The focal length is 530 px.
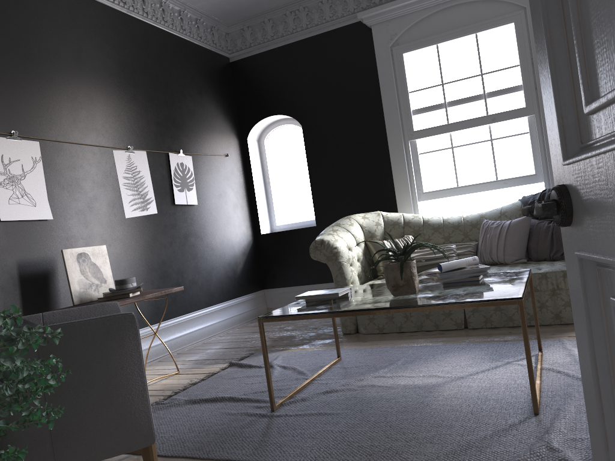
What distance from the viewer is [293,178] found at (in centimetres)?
736

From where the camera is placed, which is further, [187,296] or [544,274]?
[187,296]

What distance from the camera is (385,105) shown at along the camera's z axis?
6263 mm

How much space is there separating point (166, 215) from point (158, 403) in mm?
2538

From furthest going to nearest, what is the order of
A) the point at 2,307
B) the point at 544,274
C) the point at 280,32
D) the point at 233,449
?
the point at 280,32, the point at 544,274, the point at 2,307, the point at 233,449

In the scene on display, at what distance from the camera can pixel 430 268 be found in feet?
16.8

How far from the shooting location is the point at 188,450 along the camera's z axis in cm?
269

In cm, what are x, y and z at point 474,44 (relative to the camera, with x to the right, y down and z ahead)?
(183, -217, 586)

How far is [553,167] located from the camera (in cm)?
103

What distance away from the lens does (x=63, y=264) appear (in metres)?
4.42

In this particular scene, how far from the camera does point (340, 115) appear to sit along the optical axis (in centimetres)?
665

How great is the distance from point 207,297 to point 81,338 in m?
4.13

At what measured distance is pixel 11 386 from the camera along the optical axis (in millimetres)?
1518

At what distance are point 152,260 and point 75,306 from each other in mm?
1404

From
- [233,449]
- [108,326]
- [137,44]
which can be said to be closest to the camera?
[108,326]

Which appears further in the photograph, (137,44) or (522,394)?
(137,44)

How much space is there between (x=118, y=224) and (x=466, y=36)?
4.21 metres

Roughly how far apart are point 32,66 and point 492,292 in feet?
13.1

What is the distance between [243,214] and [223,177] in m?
0.60

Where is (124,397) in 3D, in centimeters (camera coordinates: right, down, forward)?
(-71, 61, 207)

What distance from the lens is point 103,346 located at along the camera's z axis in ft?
6.74

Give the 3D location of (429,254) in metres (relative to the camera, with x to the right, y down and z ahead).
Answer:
(1.18, 0.13, 5.18)

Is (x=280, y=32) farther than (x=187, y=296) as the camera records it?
Yes
